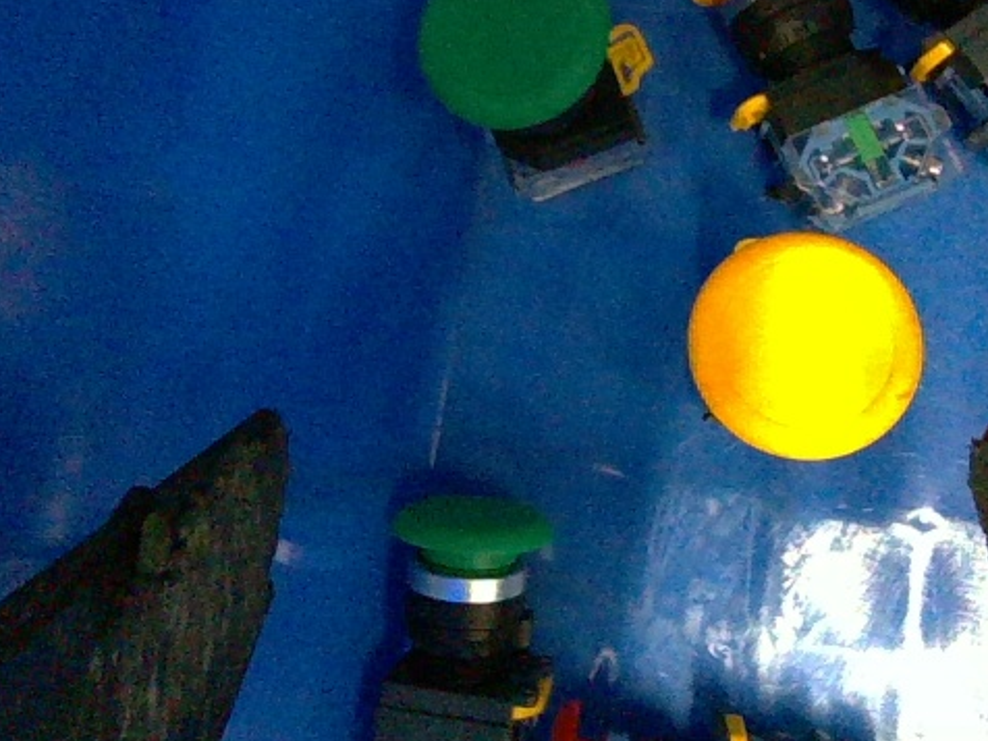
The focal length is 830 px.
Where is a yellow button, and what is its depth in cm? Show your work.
Pixel: (806, 347)
Edge pixels: (688, 346), (924, 346)
Span in the image = 924 - 688 = 236 px
True span: about 3.9 cm
Depth = focal length * true span / span in the image = 830 * 3.9 / 236 = 13.7 cm
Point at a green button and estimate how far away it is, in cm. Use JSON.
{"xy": [474, 549], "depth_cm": 18.2}
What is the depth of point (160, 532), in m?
0.075
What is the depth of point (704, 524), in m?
0.206
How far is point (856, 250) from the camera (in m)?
0.142
